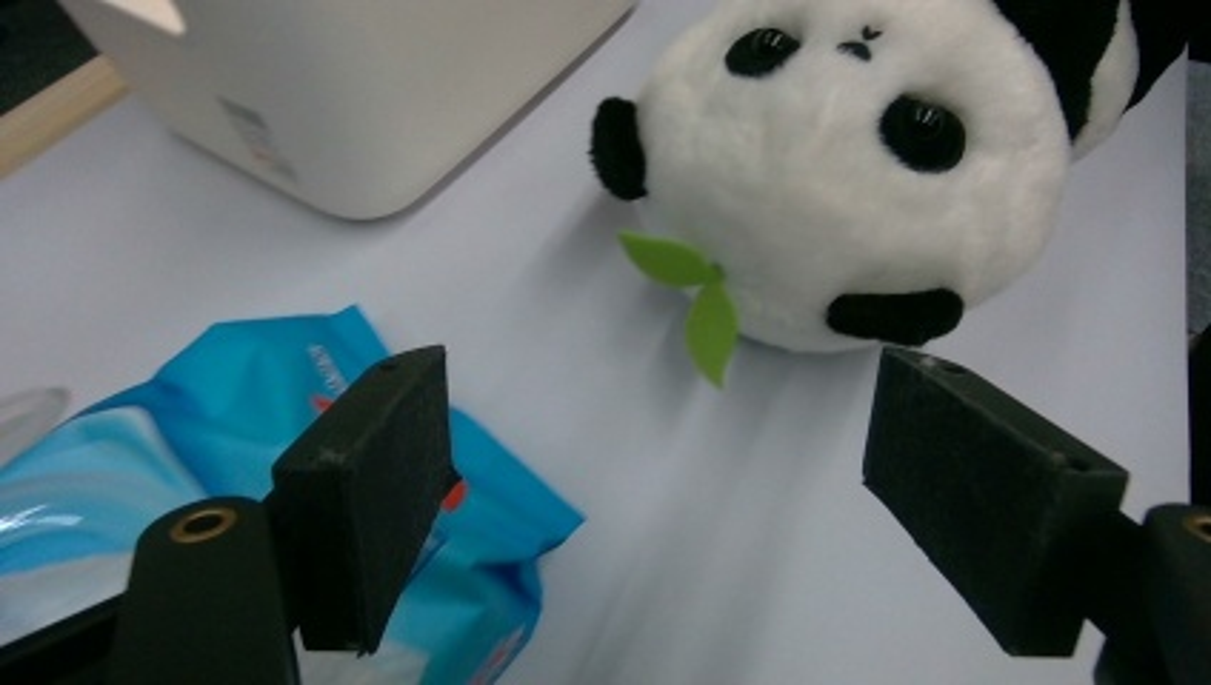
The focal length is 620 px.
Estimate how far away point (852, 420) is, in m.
0.22
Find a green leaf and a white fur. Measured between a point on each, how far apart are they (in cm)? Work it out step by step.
Green leaf: pixel (712, 323), depth ~ 20.4 cm
White fur: pixel (784, 192), depth ~ 17.7 cm
Gap in the image plane ~ 4.0 cm
Depth gap = 20.4 - 17.7 = 2.7 cm
Distance = sqrt(gap in the image plane**2 + depth gap**2) = sqrt(4.0**2 + 2.7**2) = 4.8 cm
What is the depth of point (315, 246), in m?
0.27
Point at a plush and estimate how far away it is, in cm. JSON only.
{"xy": [846, 138], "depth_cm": 17.0}
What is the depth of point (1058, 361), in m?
0.24
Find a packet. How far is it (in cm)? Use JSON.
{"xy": [175, 443], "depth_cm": 14.4}
